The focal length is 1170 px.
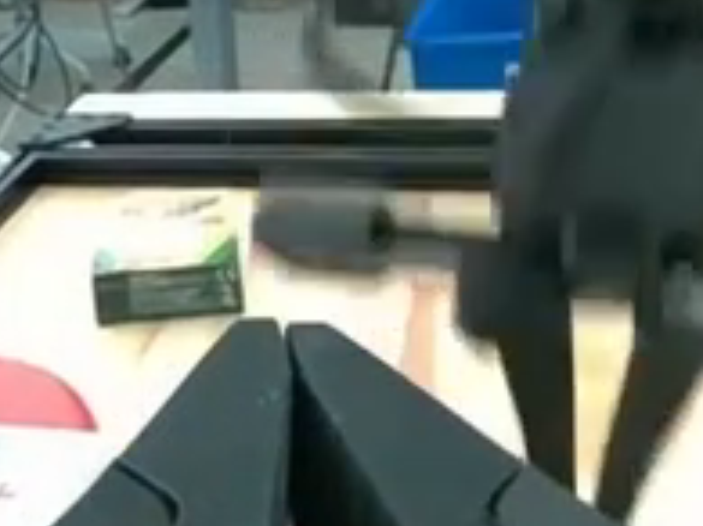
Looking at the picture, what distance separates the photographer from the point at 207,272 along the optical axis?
56.3cm

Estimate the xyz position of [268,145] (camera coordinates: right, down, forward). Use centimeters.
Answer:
(-5.6, -7.7, 76.2)

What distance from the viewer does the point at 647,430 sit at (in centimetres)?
29.4

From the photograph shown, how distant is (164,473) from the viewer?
7.4 cm

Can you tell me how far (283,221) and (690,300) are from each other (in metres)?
0.10

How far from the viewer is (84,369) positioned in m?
0.53

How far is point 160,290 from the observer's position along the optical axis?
563mm

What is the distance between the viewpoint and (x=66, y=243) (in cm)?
65.1

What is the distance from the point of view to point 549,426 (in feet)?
0.99

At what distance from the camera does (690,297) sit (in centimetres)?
28.4

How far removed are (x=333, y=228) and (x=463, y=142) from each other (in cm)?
42.8

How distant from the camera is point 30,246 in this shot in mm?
653

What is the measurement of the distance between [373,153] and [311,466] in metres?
0.63

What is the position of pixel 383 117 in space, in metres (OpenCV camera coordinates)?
(0.019, -0.095, 0.764)

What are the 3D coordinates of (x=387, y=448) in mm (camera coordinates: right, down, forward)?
(2, 12, 80)

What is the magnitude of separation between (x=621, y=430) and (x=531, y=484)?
0.23 m
